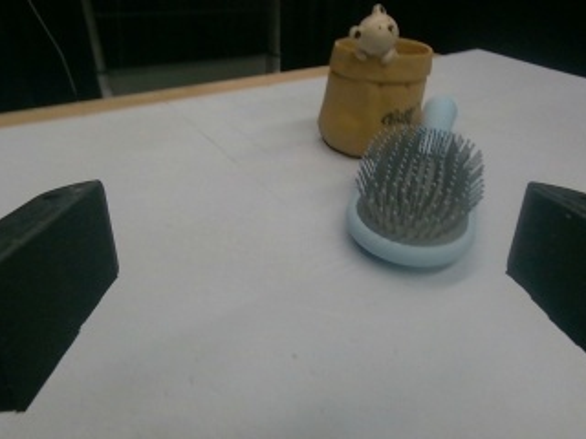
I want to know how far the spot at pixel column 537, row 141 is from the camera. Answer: About 357 mm.
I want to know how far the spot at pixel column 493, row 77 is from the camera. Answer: About 522 mm.
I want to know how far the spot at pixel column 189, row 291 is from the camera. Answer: About 191 mm.
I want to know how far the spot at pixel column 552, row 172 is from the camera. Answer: About 309 mm.
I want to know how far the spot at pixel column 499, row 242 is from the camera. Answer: About 233 mm.
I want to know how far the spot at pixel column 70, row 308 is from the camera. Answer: About 74 mm.
